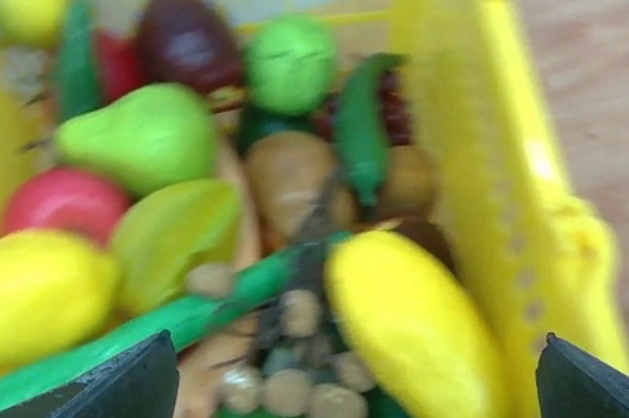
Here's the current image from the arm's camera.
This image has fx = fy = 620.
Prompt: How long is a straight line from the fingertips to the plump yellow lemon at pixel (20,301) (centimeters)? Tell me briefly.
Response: About 21.3 centimeters.

